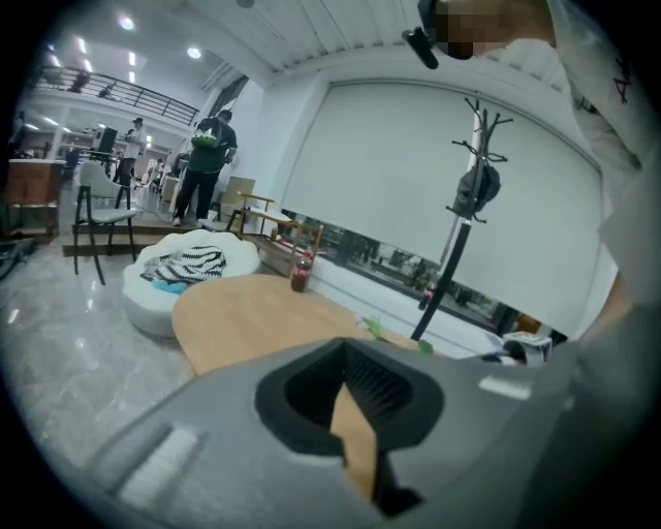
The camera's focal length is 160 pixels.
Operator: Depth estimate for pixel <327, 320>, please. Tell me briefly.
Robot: The camera is 0.49 m from pixel <327, 320>.
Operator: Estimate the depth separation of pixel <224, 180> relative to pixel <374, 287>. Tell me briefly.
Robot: 0.67 m.
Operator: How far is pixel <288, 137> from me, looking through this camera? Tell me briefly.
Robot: The camera is 1.43 m from pixel <288, 137>.
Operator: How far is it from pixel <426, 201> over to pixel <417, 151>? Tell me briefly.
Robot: I get 0.49 m.
